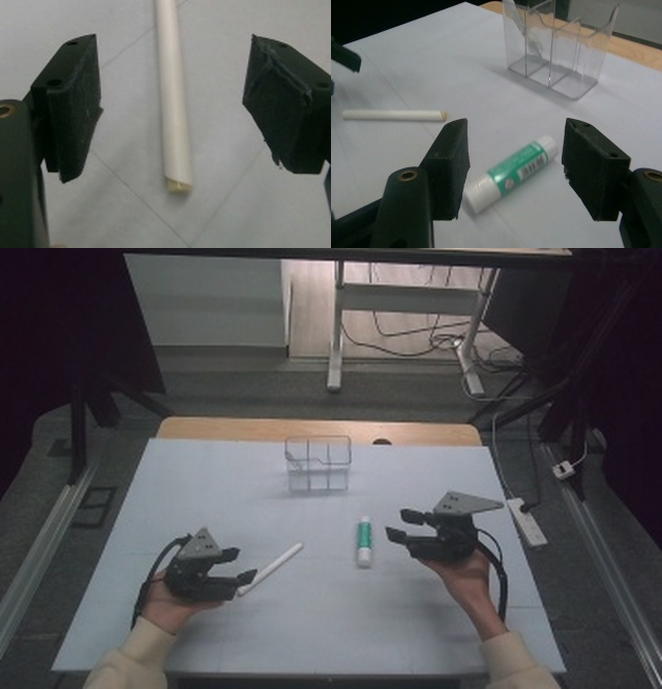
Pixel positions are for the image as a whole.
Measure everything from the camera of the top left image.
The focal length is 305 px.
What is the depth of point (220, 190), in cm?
14.1
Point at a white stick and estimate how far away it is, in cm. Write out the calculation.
Pixel: (172, 81)
Endpoints: (161, 78), (183, 77)
Apparent size = √((183 − 161)² + (78 − 77)²) = 22 px
Actual size ≈ 1.2 cm
Depth = focal length × actual size / apparent size = 305 × 1.2 / 22 = 16.6 cm
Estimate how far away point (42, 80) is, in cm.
7.9
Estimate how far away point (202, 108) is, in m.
0.160
